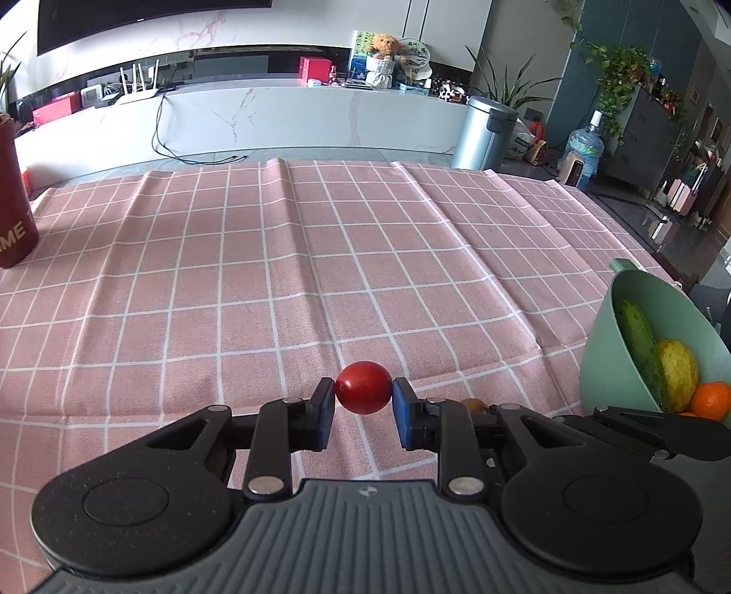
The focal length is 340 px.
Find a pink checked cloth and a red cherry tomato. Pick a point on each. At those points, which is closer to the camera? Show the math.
Pink checked cloth: pixel (163, 295), depth ≈ 22.5 cm
Red cherry tomato: pixel (364, 382), depth ≈ 13.9 cm
Depths: 13.9 < 22.5
Closer: red cherry tomato
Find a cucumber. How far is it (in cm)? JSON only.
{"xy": [633, 324], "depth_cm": 20.2}
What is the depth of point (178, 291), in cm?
23.0
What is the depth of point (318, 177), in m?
0.389
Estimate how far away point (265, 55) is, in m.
1.297
